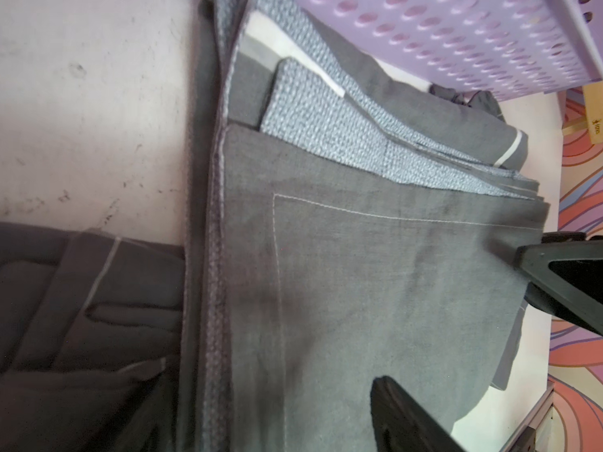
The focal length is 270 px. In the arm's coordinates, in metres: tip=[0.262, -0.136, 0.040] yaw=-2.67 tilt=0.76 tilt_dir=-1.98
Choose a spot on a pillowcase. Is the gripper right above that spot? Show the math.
Pillowcase: pixel (364, 273)
Going straight down, the gripper lands at: (257, 382)
Error right in the picture ≈ 0.054 m
Error up in the picture ≈ 0.035 m
Picture right, in the arm's axes = (cos(yaw), sin(yaw)) = (cos(-2.67), sin(-2.67)) = (-0.891, -0.454)
Picture up, in the arm's axes = (-sin(yaw), cos(yaw)) = (0.454, -0.891)
Move = error right × picture right + error up × picture up = 0.054 × (-0.891, -0.454) + 0.035 × (0.454, -0.891) = (-0.032, -0.056) m
Goal = tip + move = (0.262, -0.136) + (-0.032, -0.056) = (0.230, -0.192) m
Distance to move = √((-0.032)² + (-0.056)²) = 0.064 m
Lined up (within 0.02 m)? 0.064 ≥ 0.02, so no
